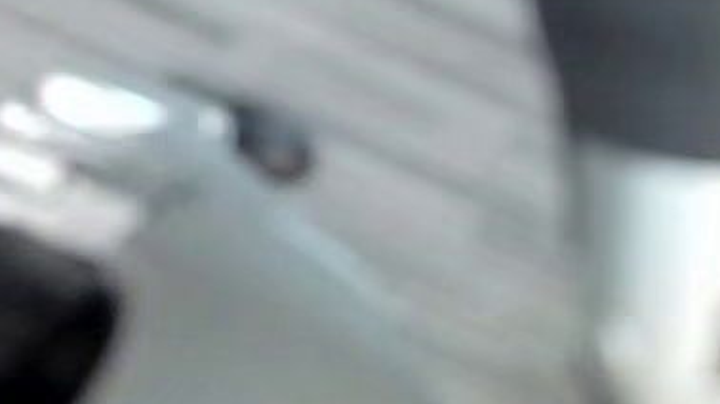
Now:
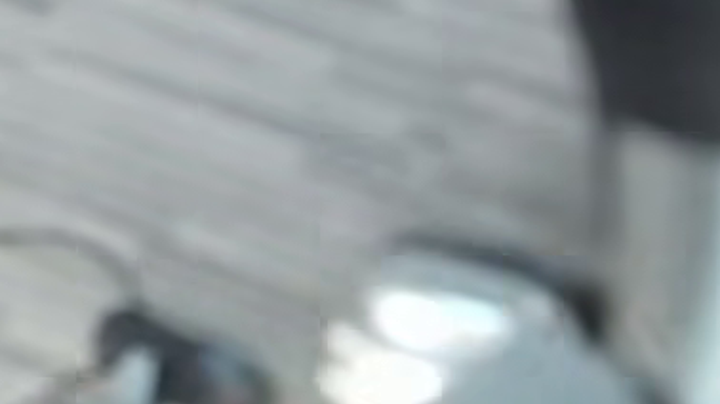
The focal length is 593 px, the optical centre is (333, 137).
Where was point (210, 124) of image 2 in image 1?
[383, 173]
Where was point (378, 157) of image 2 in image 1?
[542, 221]
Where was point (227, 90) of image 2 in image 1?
[404, 143]
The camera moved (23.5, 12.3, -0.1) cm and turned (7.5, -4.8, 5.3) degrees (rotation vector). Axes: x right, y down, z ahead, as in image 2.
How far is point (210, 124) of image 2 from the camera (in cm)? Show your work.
Same point in image 1: (383, 173)
Lens distortion: small
Without the rotation = (383, 173) rotated by (-7.5, 4.8, -5.3) degrees = (442, 245)
Disparity in x = 442 - 210 = 232 px
Pixels from centre = 442 - 333 = 109 px
Depth = (focal length · move right - pixels from centre · move ahead) / disparity = (593 · 23.5 - 109 · (-0.1)) / 232 = (13935.5 - (-10.9)) / 232 = 13946.4 / 232 = 60.1 cm
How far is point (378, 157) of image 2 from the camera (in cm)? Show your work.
Same point in image 1: (542, 221)
Lens distortion: small
Without the rotation = (542, 221) rotated by (-7.5, 4.8, -5.3) degrees = (617, 283)
Disparity in x = 617 - 378 = 239 px
Pixels from centre = 617 - 333 = 284 px
Depth = (focal length · move right - pixels from centre · move ahead) / disparity = (593 · 23.5 - 284 · (-0.1)) / 239 = (13935.5 - (-28.4)) / 239 = 13963.9 / 239 = 58.4 cm
